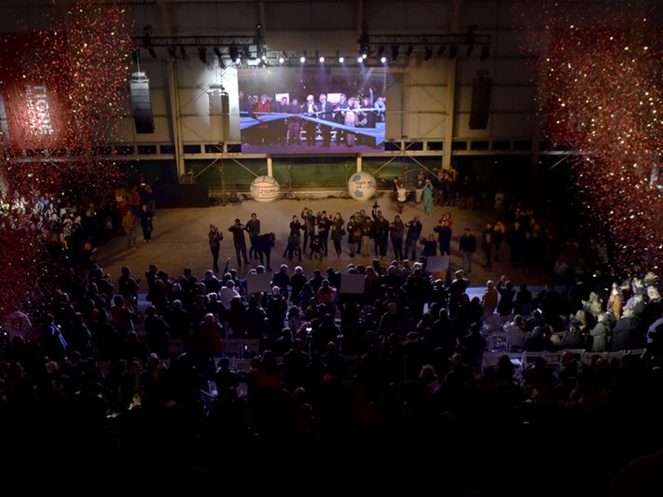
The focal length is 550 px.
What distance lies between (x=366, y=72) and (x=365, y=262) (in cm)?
992

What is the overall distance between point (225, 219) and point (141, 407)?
46.6ft

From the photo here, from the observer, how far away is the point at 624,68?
20910 millimetres

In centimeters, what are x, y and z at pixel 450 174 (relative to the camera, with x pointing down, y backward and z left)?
(-287, -2146, -464)

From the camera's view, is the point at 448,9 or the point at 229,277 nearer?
the point at 229,277

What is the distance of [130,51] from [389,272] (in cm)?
1513

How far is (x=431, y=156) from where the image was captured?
2317 centimetres

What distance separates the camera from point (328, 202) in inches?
873

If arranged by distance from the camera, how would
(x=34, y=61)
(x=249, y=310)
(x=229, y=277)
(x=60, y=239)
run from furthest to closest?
1. (x=34, y=61)
2. (x=60, y=239)
3. (x=229, y=277)
4. (x=249, y=310)

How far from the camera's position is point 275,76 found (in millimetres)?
21211

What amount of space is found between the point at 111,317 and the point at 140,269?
16.1ft

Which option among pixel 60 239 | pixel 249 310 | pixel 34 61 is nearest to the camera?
pixel 249 310

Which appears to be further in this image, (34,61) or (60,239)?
(34,61)

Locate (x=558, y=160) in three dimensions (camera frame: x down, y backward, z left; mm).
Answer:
(-3533, -22310, -9125)

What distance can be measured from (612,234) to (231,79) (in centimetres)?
1485

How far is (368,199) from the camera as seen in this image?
2171 centimetres

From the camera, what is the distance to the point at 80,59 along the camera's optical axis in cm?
2066

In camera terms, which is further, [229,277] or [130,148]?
[130,148]

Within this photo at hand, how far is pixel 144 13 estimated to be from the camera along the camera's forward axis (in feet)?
67.9

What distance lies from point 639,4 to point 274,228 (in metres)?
15.3

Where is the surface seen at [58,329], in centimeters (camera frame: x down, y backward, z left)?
(125, -837, 421)

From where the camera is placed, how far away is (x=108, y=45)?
20339 mm

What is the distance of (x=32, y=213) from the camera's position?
50.3 feet
